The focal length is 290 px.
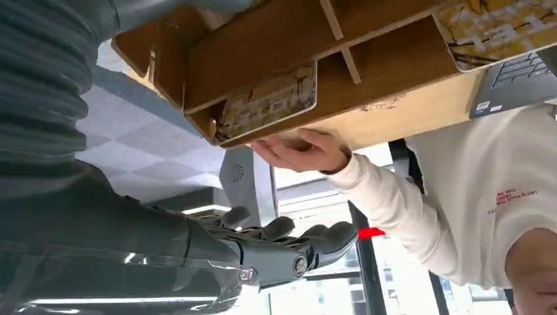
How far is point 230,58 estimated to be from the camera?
163 millimetres

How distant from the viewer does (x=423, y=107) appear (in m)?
0.454

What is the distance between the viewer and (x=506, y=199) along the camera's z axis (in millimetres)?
725

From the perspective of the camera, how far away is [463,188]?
750 mm

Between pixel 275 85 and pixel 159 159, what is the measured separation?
104.87 inches

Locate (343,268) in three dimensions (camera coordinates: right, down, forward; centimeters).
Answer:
(82.0, 138.6, 358.7)

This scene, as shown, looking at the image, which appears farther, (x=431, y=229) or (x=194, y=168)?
(x=194, y=168)

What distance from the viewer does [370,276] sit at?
3151mm

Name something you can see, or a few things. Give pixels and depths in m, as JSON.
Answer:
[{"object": "wooden tray", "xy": [263, 39], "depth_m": 0.155}, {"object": "card", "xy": [492, 29], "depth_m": 0.101}]

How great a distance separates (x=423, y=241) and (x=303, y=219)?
3.486m

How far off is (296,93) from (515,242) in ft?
2.822

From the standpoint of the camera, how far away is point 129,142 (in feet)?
7.179

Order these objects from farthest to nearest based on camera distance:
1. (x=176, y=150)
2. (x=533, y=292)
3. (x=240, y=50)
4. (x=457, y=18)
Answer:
1. (x=176, y=150)
2. (x=533, y=292)
3. (x=240, y=50)
4. (x=457, y=18)

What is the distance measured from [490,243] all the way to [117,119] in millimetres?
2005

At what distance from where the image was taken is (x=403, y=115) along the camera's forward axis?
47.0 centimetres

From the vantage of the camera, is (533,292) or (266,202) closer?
(533,292)

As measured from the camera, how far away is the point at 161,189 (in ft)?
11.520

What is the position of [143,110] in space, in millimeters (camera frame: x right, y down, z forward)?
(-846, -306, 1765)
